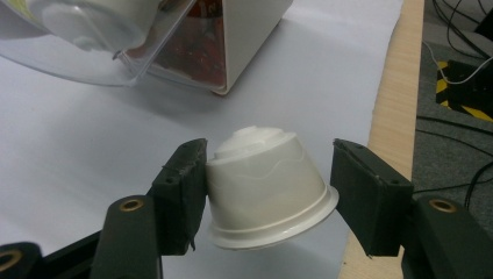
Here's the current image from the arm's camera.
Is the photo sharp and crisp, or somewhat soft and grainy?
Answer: The photo is somewhat soft and grainy.
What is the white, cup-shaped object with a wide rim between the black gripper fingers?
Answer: It looks like a coffee capsule.
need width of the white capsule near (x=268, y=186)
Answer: 0.041m
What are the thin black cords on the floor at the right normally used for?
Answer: They are normally used to carry electrical power or signals between devices.
